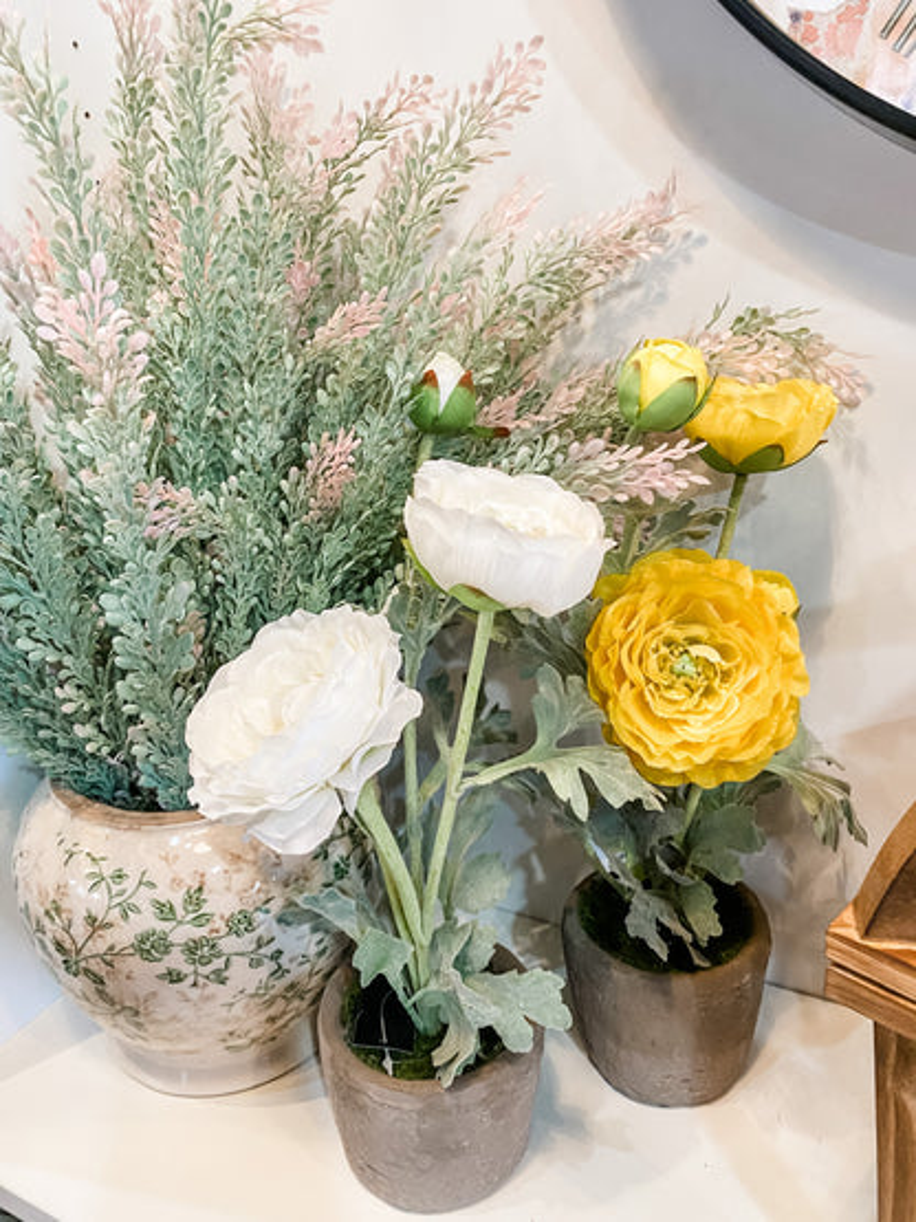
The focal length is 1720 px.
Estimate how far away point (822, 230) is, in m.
0.773
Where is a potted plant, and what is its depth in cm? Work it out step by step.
Position in the image: (696, 758)
Edges: (657, 1102), (729, 382)
Apparent span = √((729 - 657)² + (1102 - 382)²) = 724 px
Physical span ≈ 31.8 cm
Depth = focal length × physical span / apparent span = 1720 × 31.8 / 724 = 75.5 cm
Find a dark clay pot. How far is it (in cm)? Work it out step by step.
Position in the image: (428, 1117)
Edges: (322, 1071), (520, 1157)
Apparent span = √((520 - 322)² + (1157 - 1071)²) = 216 px
Physical span ≈ 9.3 cm
Depth = focal length × physical span / apparent span = 1720 × 9.3 / 216 = 74.1 cm
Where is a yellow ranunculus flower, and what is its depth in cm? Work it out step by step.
Position in the image: (696, 668)
Edges: (668, 551), (725, 780)
Apparent span = √((725 - 668)² + (780 - 551)²) = 236 px
Physical span ≈ 9.9 cm
Depth = focal length × physical span / apparent span = 1720 × 9.9 / 236 = 72.2 cm
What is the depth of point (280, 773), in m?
0.636
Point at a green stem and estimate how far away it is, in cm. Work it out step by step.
Position in the image: (454, 771)
Edges: (428, 939), (485, 613)
Apparent span = √((485 - 428)² + (939 - 613)²) = 331 px
Physical span ≈ 13.6 cm
Depth = focal length × physical span / apparent span = 1720 × 13.6 / 331 = 70.7 cm
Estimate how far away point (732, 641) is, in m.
0.718
